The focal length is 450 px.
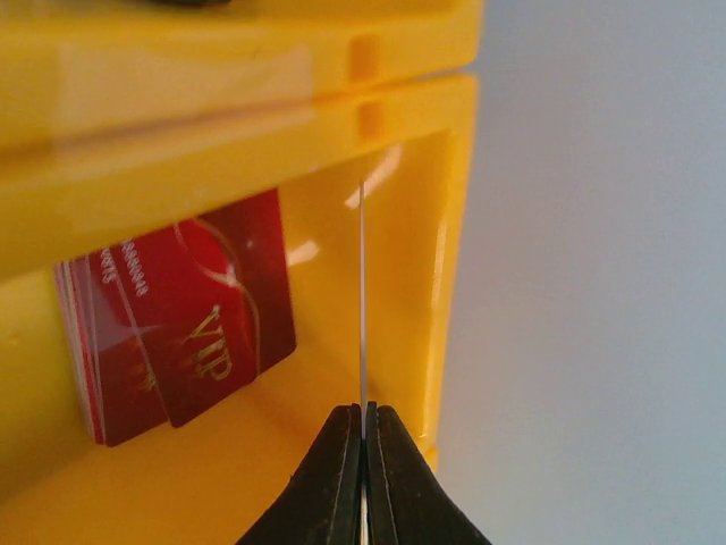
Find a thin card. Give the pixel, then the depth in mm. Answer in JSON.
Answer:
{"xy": [362, 308], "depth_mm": 136}

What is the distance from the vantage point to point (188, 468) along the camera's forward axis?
0.448 ft

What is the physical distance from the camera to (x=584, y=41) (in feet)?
0.576

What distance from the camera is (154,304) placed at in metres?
0.127

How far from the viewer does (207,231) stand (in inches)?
5.11

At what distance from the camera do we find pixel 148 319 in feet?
0.415

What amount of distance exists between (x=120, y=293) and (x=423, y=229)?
0.267ft

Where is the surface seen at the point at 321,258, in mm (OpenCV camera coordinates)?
(-12, -3, 143)

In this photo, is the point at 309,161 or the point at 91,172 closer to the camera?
the point at 91,172

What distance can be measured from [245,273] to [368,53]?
0.092 m

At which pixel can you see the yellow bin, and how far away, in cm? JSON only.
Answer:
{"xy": [228, 68], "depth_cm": 5.3}

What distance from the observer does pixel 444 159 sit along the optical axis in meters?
0.096

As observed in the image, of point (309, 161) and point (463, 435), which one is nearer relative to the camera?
point (309, 161)

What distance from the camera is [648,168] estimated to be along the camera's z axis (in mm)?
164

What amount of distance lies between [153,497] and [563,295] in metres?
0.164

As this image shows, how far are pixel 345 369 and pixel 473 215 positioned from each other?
0.318 ft

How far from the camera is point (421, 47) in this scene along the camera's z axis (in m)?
0.079

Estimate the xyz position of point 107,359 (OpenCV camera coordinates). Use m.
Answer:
(-0.070, 0.025, 0.123)

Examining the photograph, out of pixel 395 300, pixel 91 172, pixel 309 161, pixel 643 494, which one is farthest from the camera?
pixel 643 494
